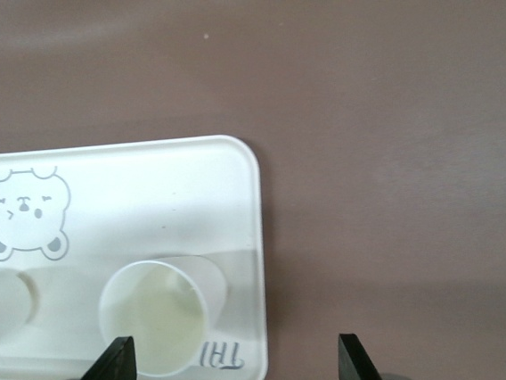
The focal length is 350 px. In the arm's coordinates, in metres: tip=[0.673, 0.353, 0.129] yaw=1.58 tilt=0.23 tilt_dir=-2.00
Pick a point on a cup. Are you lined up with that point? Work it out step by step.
Cup: pixel (165, 302)
Spot straight below the gripper: (277, 282)
Gap right in the picture ≈ -0.101 m
Gap up in the picture ≈ -0.021 m
Picture right, in the arm's axes = (cos(yaw), sin(yaw)) = (cos(1.58), sin(1.58)) = (-0.009, 1.000)
Picture up, in the arm's axes = (-sin(yaw), cos(yaw)) = (-1.000, -0.009)
Move = gap right × picture right + gap up × picture up = -0.101 × (-0.009, 1.000) + (-0.021) × (-1.000, -0.009) = (0.022, -0.101) m
Target = tip + move = (0.673, 0.353) + (0.022, -0.101) = (0.695, 0.252) m
Distance to move = √(0.022² + (-0.101)²) = 0.103 m
Lined up (within 0.02 m)? 0.103 ≥ 0.02, so no
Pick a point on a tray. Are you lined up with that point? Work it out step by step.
Tray: pixel (113, 205)
Spot straight below the gripper: (277, 282)
Gap right in the picture ≈ -0.148 m
Gap up in the picture ≈ 0.067 m
Picture right, in the arm's axes = (cos(yaw), sin(yaw)) = (cos(1.58), sin(1.58)) = (-0.009, 1.000)
Picture up, in the arm's axes = (-sin(yaw), cos(yaw)) = (-1.000, -0.009)
Move = gap right × picture right + gap up × picture up = -0.148 × (-0.009, 1.000) + 0.067 × (-1.000, -0.009) = (-0.066, -0.149) m
Target = tip + move = (0.673, 0.353) + (-0.066, -0.149) = (0.607, 0.204) m
Distance to move = √((-0.066)² + (-0.149)²) = 0.163 m
Lined up (within 0.02 m)? 0.163 ≥ 0.02, so no
